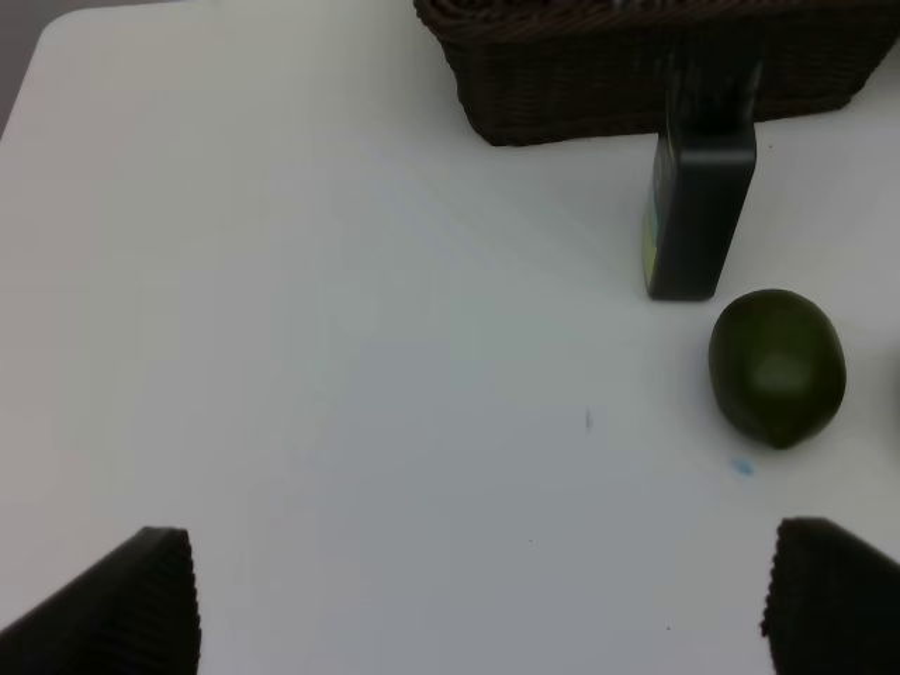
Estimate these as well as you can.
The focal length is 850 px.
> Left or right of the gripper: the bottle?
Right.
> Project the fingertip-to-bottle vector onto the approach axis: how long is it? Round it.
Approximately 28 centimetres.
